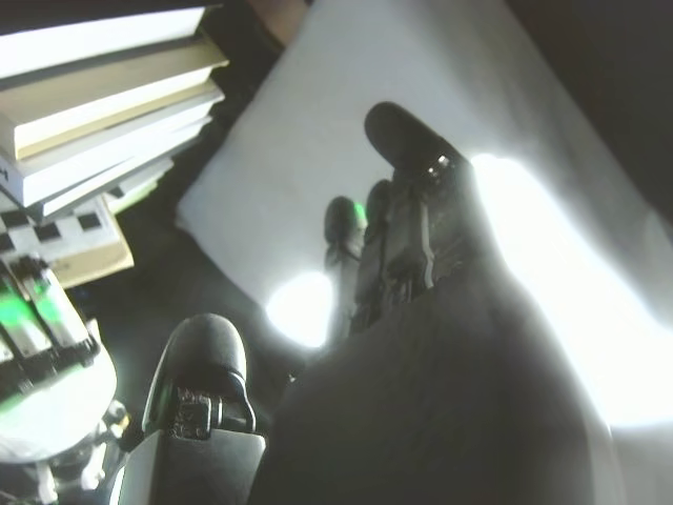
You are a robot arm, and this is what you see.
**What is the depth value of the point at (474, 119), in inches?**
12.0 in

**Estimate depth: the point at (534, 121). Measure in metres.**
0.316 m

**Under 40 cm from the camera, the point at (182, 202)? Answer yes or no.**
no

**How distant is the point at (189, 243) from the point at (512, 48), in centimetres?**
56.1 cm

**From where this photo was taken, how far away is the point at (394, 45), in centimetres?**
28.8 cm

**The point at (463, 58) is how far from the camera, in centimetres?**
28.4 cm

